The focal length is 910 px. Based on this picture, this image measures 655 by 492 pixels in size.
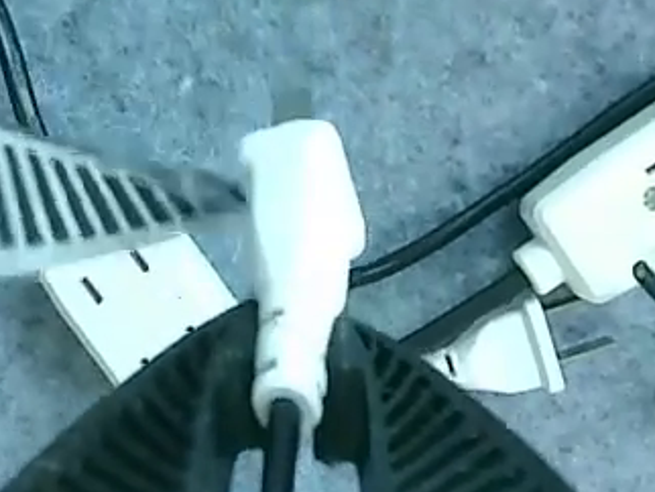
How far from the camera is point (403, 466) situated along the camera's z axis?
99mm

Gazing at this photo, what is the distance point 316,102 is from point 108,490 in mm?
133

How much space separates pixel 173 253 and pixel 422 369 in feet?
0.314

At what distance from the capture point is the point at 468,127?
21.3 centimetres

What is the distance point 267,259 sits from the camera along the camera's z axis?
0.408ft

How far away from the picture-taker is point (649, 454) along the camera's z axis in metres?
0.224

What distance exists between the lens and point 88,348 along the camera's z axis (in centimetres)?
20.0

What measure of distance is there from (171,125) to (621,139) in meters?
0.102

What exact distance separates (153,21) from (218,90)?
2.2cm

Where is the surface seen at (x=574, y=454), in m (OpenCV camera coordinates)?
(0.060, 0.050, 0.224)

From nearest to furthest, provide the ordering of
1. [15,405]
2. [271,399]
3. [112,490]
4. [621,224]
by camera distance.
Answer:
[112,490] < [271,399] < [621,224] < [15,405]

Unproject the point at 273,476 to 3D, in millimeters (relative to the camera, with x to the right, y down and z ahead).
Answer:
(-6, 26, 109)

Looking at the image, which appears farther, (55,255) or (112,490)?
(55,255)

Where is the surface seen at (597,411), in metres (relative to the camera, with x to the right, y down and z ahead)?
(0.065, 0.040, 0.222)

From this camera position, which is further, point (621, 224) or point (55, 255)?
point (621, 224)

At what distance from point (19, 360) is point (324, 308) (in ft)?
0.401

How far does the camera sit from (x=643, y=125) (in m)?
0.197

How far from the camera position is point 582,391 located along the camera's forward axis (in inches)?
8.73

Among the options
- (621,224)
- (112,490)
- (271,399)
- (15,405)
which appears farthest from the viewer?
(15,405)

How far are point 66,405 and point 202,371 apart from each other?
120 millimetres

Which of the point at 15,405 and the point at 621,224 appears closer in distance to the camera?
the point at 621,224

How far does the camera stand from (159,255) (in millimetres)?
198

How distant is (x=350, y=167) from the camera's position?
0.703 ft
